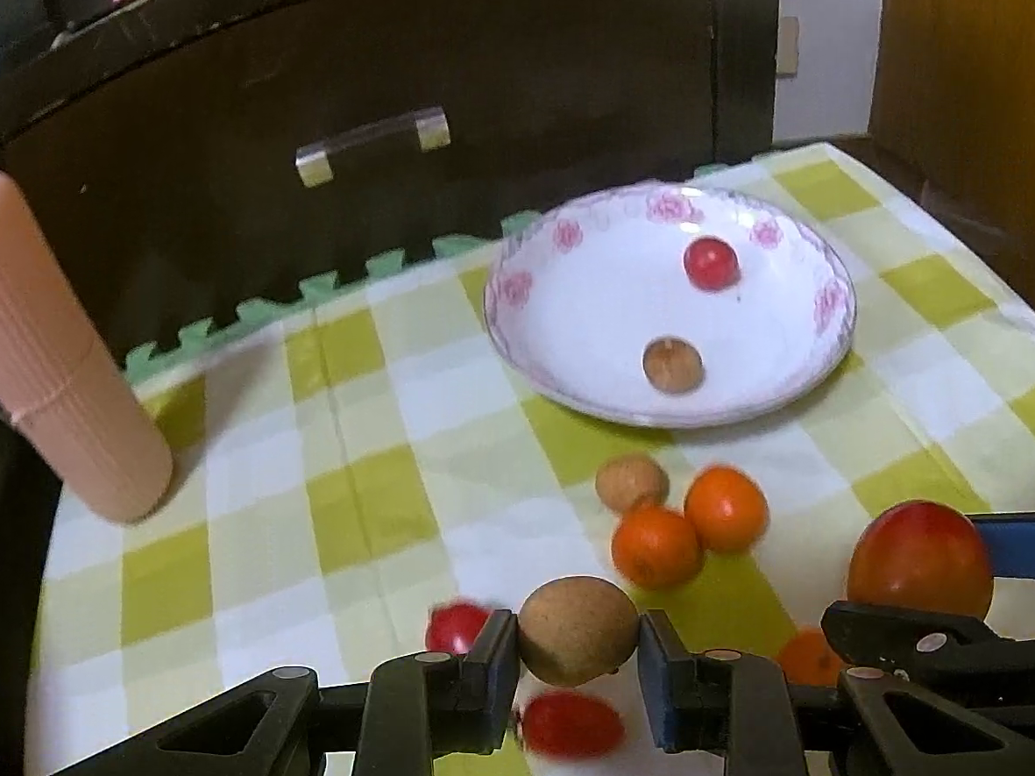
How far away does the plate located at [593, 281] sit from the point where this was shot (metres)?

0.354

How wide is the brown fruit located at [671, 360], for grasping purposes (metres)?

0.027

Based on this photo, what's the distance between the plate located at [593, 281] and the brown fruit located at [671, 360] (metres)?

0.093

